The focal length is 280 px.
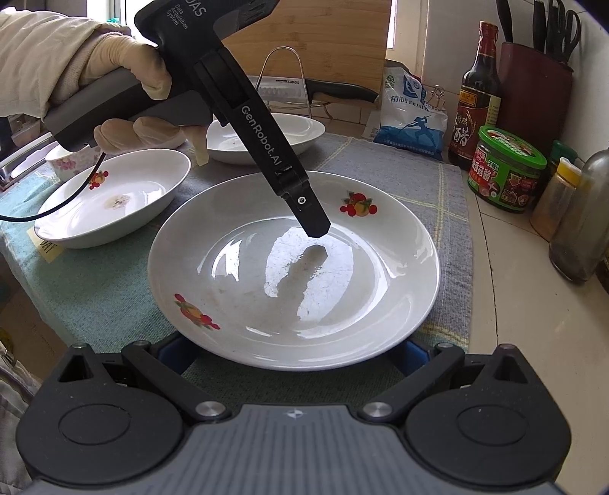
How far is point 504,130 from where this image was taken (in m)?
0.289

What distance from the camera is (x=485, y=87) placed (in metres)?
0.273

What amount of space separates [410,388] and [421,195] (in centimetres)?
26.8

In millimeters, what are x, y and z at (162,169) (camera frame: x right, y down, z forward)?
(-150, -104, 288)

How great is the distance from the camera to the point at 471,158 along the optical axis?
0.346 m

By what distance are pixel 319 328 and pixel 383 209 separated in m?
0.099

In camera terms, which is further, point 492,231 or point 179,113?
point 492,231

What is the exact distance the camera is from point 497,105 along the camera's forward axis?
0.284 m

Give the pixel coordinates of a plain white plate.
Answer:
[297, 131]

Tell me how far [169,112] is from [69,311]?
15.9 centimetres

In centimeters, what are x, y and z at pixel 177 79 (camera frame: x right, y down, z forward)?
(-6.8, -10.6, 13.1)

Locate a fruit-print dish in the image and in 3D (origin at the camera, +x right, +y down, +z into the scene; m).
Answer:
[118,194], at (-0.201, -0.075, 0.275)

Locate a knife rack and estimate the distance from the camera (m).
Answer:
(297,88), 0.432 m

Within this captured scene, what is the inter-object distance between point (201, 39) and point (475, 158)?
1.111 feet

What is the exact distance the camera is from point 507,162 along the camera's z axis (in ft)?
0.800

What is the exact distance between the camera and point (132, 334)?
152 mm

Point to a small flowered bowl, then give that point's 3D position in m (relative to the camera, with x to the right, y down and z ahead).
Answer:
[65, 162], at (-0.321, -0.137, 0.284)

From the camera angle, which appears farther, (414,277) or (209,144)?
(209,144)

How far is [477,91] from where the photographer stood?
0.927 ft

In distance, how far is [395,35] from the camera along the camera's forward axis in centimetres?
42.9

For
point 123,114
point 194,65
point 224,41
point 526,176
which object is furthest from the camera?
point 224,41
